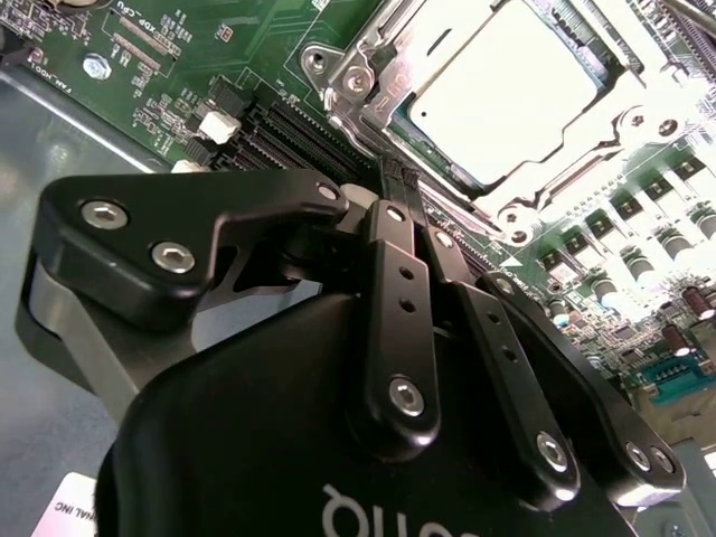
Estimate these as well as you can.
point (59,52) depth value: 13.8 centimetres
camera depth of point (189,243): 7.9 centimetres
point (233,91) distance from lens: 12.4 centimetres
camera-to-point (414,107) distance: 13.2 centimetres
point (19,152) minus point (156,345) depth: 5.5 centimetres
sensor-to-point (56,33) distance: 13.5 centimetres
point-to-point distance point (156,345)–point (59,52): 12.0 centimetres
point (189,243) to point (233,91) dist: 6.4 centimetres
